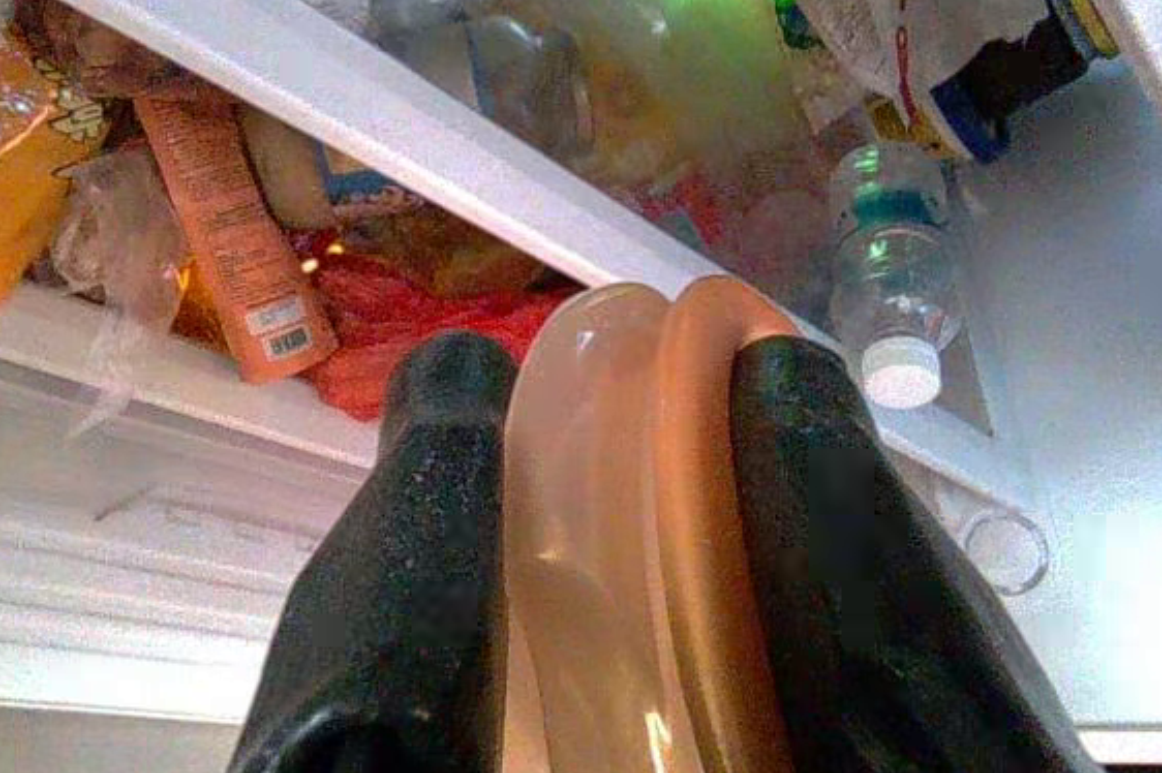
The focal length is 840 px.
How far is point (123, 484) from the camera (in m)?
0.528
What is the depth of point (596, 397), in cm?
8.7
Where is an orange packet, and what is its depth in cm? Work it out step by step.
Position in the image: (232, 238)
Edges: (192, 247), (267, 212)
Span in the image = √((267 − 192)² + (247 − 212)²) = 83 px
Actual span ≈ 3.6 cm
Distance from the camera = focal length × actual span / span in the image = 840 × 3.6 / 83 = 36.4 cm
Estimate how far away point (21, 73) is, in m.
0.302
